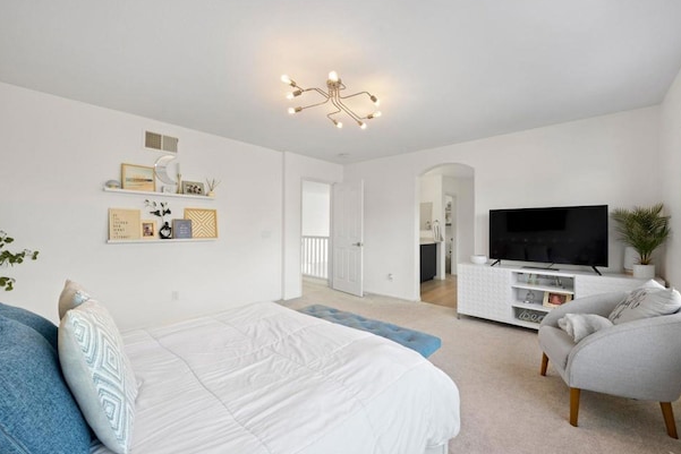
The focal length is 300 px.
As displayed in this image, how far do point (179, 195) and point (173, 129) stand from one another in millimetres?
800

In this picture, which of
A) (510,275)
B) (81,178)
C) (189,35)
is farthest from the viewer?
(510,275)

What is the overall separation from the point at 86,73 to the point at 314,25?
1.96 m

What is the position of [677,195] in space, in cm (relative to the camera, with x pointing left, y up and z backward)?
(-272, 26, -236)

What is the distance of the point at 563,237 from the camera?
3.27 metres

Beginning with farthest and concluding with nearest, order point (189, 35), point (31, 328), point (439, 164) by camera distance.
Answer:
point (439, 164)
point (189, 35)
point (31, 328)

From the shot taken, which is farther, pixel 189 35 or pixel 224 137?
pixel 224 137

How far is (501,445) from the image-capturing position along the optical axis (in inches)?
65.2

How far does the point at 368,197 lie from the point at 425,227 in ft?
6.84

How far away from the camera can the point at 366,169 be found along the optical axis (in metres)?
5.38

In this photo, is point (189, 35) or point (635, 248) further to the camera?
point (635, 248)

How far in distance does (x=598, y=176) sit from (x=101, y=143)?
17.4ft

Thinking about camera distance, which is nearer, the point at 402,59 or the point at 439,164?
the point at 402,59

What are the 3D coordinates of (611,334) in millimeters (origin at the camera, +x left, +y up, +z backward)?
(-1570, -623, -1703)

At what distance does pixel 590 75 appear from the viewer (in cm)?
232

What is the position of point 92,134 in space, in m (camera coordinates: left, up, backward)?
(2.49, 0.93, -2.99)

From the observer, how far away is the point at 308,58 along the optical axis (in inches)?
82.8

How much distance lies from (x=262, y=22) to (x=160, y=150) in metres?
2.36

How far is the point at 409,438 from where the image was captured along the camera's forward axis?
46.4 inches

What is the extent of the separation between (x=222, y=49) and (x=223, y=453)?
89.2 inches

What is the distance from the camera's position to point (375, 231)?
5.31 meters

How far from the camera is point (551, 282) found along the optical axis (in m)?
3.39

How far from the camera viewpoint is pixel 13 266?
2617mm
